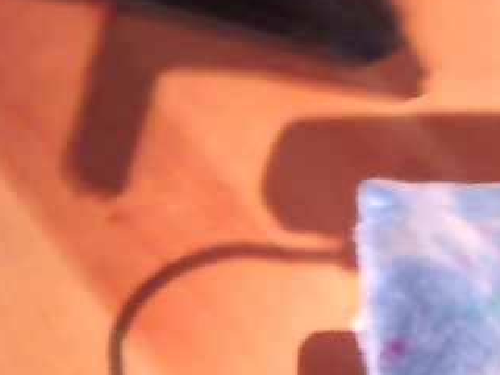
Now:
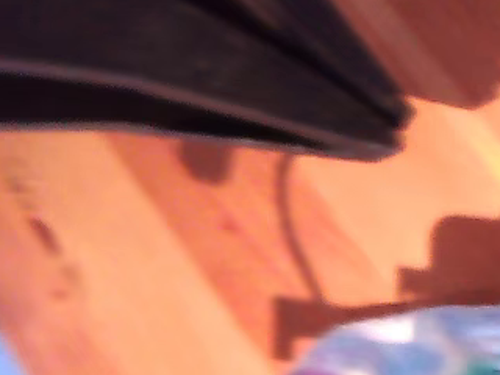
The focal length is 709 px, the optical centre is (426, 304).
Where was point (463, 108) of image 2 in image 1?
[407, 102]
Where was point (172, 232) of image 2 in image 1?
[61, 234]
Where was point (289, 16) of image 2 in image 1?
moved
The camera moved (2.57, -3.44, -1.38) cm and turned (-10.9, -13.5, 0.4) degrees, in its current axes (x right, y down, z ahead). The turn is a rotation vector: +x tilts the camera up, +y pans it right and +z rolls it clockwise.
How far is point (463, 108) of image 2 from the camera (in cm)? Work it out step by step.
Same point in image 1: (407, 102)
Lens distortion: small
Without the rotation = (407, 102) rotated by (10.9, 13.5, -0.4) degrees = (580, -62)
Shift in y = -62 - 108 = -170 px
Pixels from centre = -62 - 304 = -366 px
Depth = (focal length * move down - pixels from centre * move ahead) / shift = (709 * (-3.44) - (-366) * (-1.38)) / (-170) = (-2438.96 - 505.08) / (-170) = -2944.04 / (-170) = 17.3 cm
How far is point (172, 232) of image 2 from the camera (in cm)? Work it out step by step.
Same point in image 1: (61, 234)
Lens distortion: small
Without the rotation = (61, 234) rotated by (10.9, 13.5, -0.4) degrees = (243, 107)
Shift in y = 107 - 232 = -125 px
Pixels from centre = 107 - 304 = -197 px
Depth = (focal length * move down - pixels from centre * move ahead) / shift = (709 * (-3.44) - (-197) * (-1.38)) / (-125) = (-2438.96 - 271.86) / (-125) = -2710.82 / (-125) = 21.7 cm
